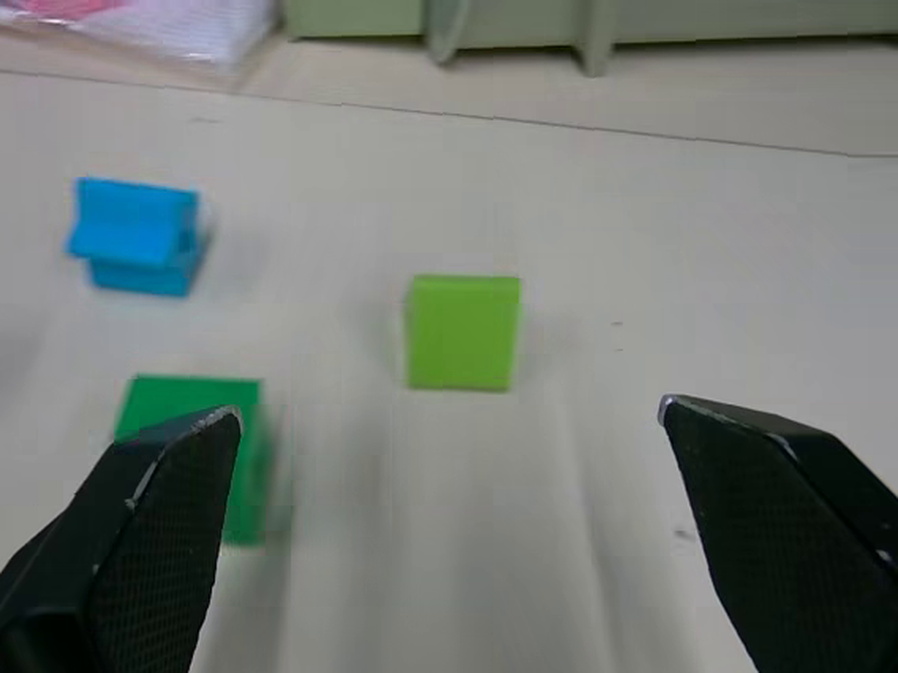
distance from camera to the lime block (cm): 18
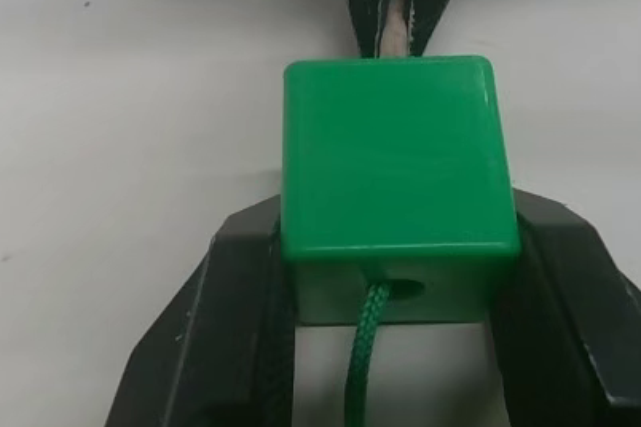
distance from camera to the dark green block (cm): 8
